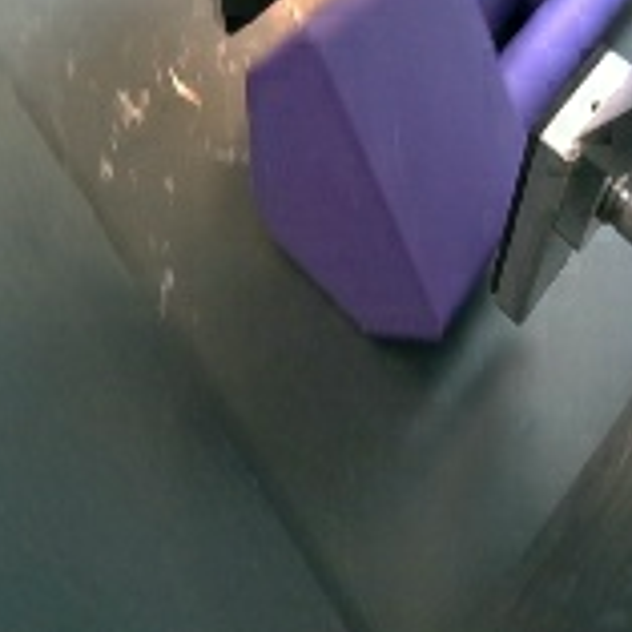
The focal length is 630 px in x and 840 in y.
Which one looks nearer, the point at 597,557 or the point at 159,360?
the point at 597,557

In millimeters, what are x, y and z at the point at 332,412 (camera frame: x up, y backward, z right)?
(-16, -141, 4)

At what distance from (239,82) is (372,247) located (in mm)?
76

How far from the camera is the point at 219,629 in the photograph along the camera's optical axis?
0.098 metres

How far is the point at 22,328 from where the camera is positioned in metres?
0.113

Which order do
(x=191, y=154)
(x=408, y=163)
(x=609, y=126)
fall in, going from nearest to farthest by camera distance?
(x=609, y=126) < (x=408, y=163) < (x=191, y=154)

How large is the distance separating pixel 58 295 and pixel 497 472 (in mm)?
94

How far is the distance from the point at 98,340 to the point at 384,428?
0.199 ft

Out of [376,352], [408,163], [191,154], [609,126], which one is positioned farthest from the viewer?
[191,154]

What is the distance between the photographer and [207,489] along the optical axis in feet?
0.378

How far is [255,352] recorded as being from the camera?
14.7 centimetres

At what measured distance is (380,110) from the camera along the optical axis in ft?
0.387

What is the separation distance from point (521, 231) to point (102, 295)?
8.6 cm

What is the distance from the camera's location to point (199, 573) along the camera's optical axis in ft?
0.336

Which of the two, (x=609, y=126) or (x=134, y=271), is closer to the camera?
(x=609, y=126)

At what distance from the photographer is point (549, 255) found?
122 millimetres

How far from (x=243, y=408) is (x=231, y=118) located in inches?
2.66

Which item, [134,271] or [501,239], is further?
[134,271]

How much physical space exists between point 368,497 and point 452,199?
0.163ft

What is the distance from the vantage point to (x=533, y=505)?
13.1 centimetres

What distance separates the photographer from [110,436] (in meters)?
0.110

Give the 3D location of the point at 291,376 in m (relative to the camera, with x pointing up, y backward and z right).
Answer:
(-0.010, -0.144, -0.005)

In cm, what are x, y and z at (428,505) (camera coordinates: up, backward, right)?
(-2.9, -13.2, 2.3)
